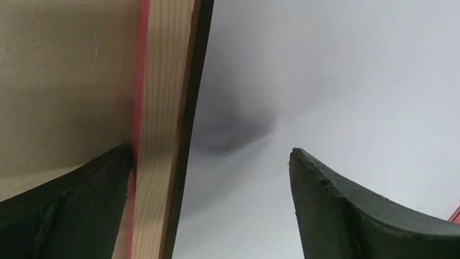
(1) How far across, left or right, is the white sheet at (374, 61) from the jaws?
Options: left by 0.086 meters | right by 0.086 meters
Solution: right by 0.086 meters
